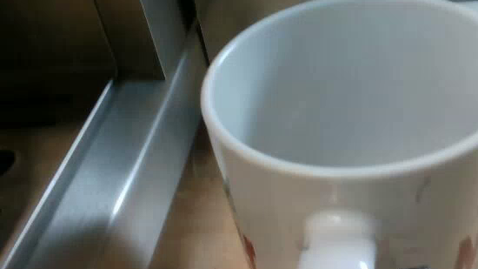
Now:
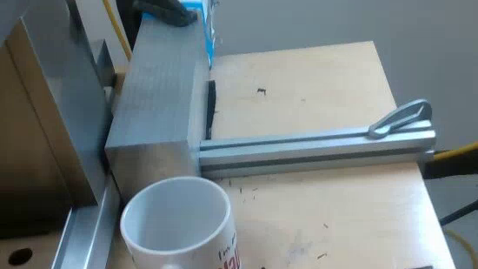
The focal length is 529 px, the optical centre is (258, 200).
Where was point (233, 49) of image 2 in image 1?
out of view
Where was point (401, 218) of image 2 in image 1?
out of view
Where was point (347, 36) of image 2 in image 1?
out of view
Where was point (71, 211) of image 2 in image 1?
[109, 87]
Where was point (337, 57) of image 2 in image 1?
out of view
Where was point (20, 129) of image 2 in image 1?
out of view
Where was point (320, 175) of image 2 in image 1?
out of view
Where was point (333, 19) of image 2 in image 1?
out of view
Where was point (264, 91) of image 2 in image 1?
out of view
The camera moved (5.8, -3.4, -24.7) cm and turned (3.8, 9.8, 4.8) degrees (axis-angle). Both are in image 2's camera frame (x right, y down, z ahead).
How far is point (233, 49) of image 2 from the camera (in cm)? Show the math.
Match in image 1: out of view, so can't triangulate
Depth by eye ≈ 129.5 cm
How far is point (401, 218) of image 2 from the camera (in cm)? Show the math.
Match in image 1: out of view, so can't triangulate
Depth by eye ≈ 49.2 cm
